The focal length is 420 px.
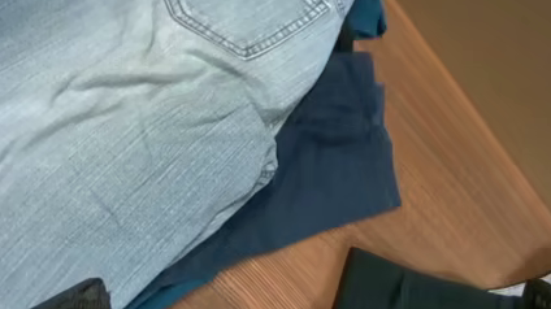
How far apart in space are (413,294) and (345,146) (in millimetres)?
172

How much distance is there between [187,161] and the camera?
0.311 m

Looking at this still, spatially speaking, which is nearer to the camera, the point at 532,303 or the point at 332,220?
the point at 532,303

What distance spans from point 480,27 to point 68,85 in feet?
1.361

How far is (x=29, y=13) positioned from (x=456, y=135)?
1.488 ft

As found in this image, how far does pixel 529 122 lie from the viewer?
487 mm

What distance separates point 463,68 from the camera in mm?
508

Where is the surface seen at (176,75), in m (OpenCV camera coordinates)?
(-0.074, -0.059, 0.326)

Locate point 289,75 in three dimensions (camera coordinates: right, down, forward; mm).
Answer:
(13, -70, 376)

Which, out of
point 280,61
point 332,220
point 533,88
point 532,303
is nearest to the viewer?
point 532,303

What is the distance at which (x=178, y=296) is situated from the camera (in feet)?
1.113

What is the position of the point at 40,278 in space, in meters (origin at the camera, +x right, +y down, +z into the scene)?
(-0.148, 0.079, 0.283)

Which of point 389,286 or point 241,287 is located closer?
point 241,287

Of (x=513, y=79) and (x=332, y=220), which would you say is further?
(x=513, y=79)

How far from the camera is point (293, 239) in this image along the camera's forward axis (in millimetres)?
400

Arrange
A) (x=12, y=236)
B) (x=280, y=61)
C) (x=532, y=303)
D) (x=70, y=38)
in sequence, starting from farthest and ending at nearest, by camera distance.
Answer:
(x=280, y=61)
(x=70, y=38)
(x=12, y=236)
(x=532, y=303)

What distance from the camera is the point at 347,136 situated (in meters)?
0.425

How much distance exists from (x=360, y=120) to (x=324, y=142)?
5.0 cm

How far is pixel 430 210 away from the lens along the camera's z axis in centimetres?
47.5

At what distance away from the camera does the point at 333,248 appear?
16.57 inches

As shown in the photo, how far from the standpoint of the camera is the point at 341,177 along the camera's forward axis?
0.423 m

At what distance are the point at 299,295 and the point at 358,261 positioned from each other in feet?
0.225

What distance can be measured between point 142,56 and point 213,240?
6.00 inches
